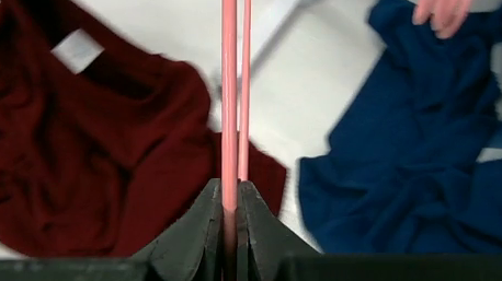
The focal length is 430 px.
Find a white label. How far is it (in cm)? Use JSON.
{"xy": [78, 48], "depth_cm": 40.5}
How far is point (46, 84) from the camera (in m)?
0.456
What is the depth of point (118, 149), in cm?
42.2
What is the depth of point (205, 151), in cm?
42.1
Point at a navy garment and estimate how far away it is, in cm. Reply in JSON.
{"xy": [456, 154], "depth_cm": 41.3}
